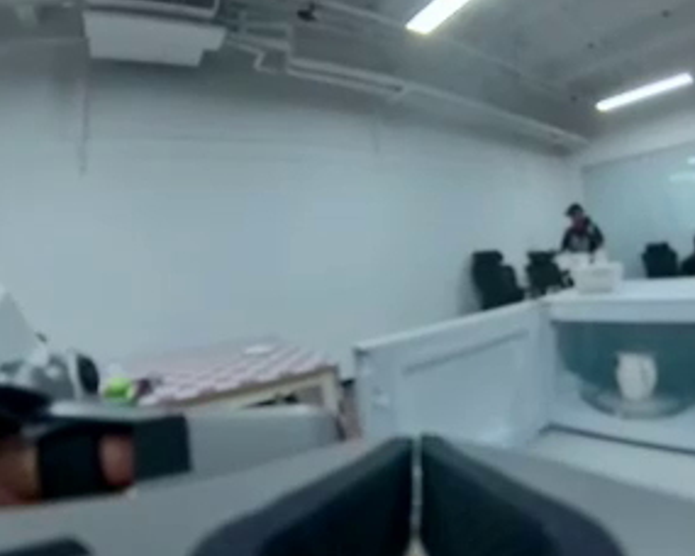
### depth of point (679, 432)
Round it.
0.4 m

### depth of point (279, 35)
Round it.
2.8 m

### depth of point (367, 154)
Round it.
3.6 m

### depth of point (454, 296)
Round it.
3.9 m

